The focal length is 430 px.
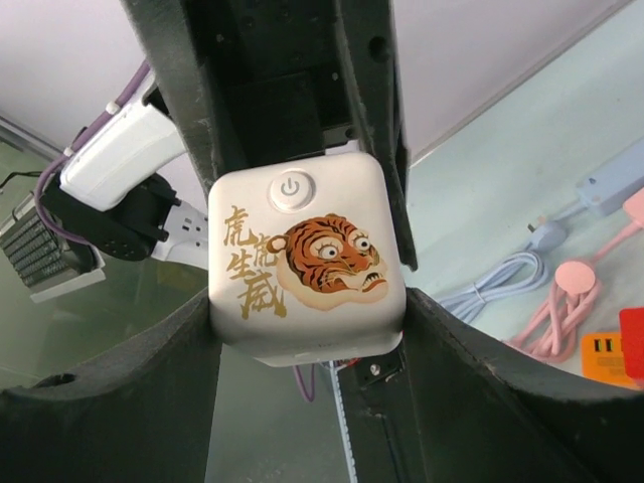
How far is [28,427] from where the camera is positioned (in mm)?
48

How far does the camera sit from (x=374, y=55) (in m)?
0.159

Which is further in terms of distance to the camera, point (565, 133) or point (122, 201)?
point (565, 133)

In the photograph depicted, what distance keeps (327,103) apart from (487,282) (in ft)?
1.327

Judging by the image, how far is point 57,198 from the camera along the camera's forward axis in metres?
0.410

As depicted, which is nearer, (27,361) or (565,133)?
(565,133)

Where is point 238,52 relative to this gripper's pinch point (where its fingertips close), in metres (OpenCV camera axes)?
(-0.032, -0.097, 0.031)

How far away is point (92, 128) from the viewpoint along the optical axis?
371mm

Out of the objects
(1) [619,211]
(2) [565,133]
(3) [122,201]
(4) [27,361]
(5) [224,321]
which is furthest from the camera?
(4) [27,361]

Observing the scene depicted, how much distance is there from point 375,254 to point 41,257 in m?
0.916

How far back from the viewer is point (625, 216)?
1.595ft

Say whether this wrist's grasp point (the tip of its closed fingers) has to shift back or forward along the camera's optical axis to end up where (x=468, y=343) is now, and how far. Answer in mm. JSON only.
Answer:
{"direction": "back", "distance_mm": 57}

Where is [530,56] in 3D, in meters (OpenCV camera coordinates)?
(0.355, -0.314, 0.737)

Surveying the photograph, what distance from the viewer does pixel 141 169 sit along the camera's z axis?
376 millimetres

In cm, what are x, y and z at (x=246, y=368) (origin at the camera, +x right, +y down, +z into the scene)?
(-14.3, 24.0, 81.2)

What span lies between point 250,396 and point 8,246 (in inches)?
25.01

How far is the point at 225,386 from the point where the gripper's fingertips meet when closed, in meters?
0.751

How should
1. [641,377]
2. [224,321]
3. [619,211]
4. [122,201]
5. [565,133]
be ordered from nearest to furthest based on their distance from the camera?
[224,321] → [641,377] → [122,201] → [619,211] → [565,133]

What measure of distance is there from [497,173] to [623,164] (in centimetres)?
17.0

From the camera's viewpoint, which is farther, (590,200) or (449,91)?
(449,91)

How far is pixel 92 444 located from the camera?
2.31 inches

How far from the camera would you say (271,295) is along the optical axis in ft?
0.393

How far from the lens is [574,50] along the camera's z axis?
0.648 m

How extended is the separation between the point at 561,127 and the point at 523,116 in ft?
0.225

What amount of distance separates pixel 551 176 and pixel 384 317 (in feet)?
1.804

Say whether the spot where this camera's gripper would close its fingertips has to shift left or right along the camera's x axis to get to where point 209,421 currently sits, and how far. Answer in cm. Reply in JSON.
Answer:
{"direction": "left", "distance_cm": 2.9}

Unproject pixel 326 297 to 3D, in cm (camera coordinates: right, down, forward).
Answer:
(0.1, 1.5, 11.8)
